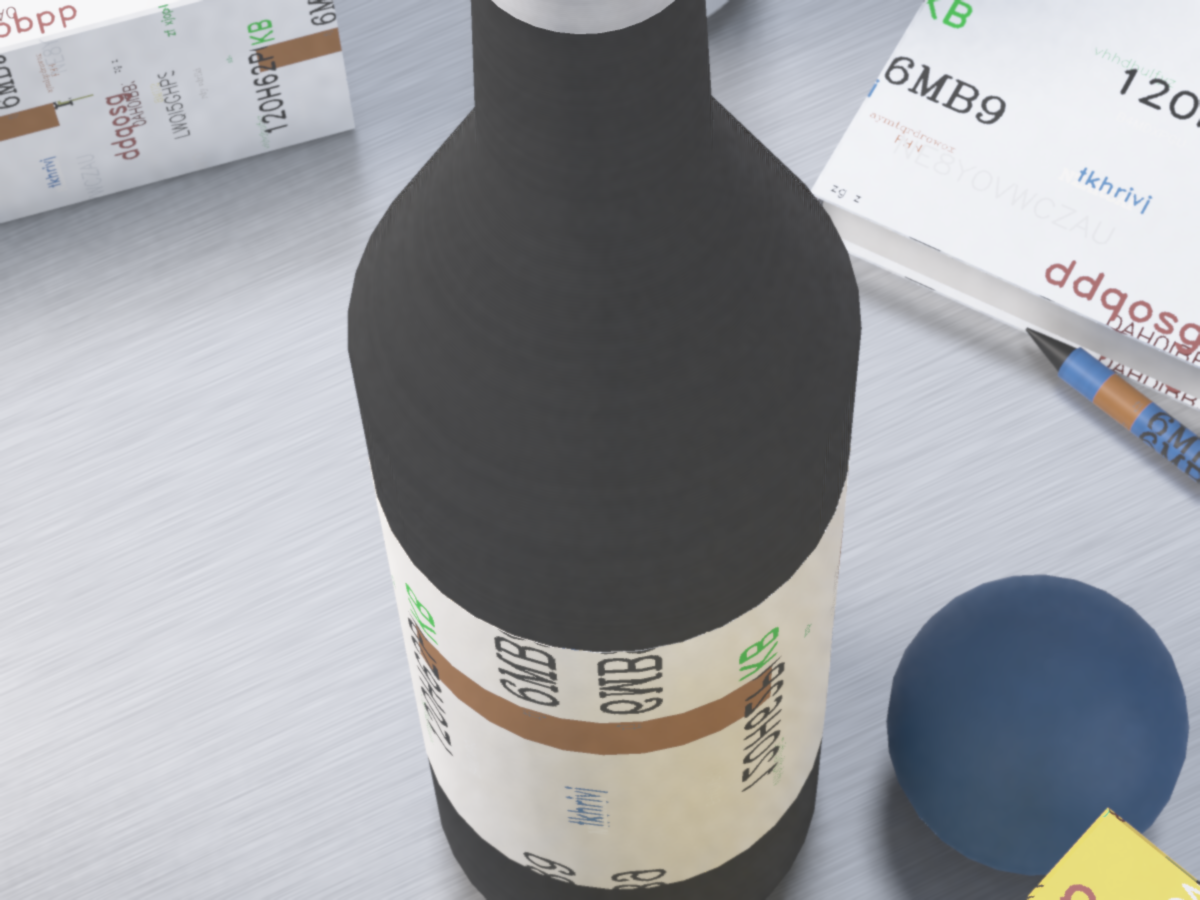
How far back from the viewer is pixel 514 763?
0.556m

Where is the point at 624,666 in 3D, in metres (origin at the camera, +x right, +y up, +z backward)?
(0.004, -0.033, -0.508)

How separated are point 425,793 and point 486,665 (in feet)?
0.448

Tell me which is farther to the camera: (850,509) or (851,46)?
(851,46)

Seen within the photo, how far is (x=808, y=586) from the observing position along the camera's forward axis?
0.520 m

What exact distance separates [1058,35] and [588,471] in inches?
11.09

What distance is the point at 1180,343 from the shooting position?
673 mm

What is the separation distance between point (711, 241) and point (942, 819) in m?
0.201

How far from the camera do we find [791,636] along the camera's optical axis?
530 mm

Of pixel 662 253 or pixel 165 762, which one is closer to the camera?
pixel 662 253

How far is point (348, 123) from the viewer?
71.9cm

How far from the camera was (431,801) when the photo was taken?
0.652 meters

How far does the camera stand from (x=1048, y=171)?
0.692 m

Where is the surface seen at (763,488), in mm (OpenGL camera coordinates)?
(23, -5, -472)

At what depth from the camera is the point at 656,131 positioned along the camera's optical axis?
16.42 inches

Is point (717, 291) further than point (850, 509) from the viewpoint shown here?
No

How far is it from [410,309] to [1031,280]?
0.808 feet

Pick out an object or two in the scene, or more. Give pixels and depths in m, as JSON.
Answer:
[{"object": "ball", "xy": [1035, 720], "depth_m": 0.598}]
